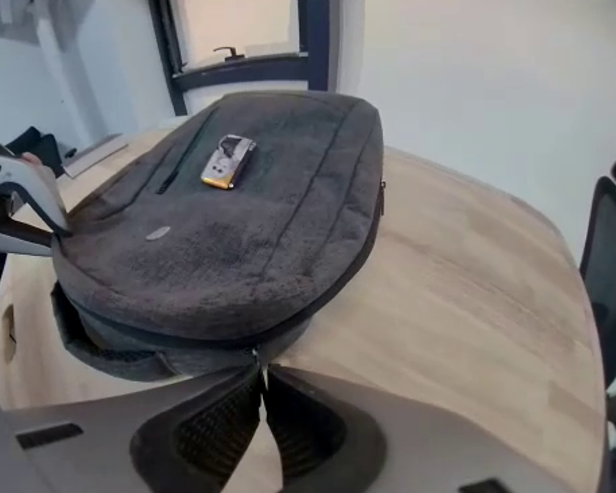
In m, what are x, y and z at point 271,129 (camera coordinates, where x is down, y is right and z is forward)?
(-0.148, -0.041, 0.238)

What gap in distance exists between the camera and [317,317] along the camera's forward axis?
0.150 metres

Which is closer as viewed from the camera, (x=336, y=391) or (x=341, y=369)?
(x=336, y=391)

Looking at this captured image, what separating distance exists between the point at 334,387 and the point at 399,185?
30.4cm

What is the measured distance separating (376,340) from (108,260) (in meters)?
0.227

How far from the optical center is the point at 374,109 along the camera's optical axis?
0.903ft

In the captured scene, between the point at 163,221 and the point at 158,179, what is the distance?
0.304 ft

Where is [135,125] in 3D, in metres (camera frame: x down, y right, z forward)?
(-0.716, -0.923, 0.809)

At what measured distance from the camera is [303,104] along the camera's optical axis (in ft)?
0.838

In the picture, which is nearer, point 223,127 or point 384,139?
point 223,127

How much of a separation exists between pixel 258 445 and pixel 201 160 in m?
0.278

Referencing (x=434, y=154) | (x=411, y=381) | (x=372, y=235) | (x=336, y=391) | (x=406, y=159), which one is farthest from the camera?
(x=434, y=154)

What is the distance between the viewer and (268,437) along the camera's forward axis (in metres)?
0.092

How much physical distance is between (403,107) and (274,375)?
0.811 m

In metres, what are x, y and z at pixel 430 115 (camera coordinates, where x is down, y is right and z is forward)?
(-0.421, 0.406, 0.576)

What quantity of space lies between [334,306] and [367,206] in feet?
0.294

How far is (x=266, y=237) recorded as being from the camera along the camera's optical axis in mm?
151

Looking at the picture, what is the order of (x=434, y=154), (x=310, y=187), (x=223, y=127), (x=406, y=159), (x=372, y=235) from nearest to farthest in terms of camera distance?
(x=372, y=235) < (x=310, y=187) < (x=223, y=127) < (x=406, y=159) < (x=434, y=154)

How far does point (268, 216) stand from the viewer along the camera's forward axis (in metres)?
0.166

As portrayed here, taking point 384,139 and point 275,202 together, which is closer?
point 275,202

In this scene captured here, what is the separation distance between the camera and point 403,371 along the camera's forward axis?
12.5 centimetres

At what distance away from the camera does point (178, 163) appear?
221 millimetres

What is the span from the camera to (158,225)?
0.158 metres
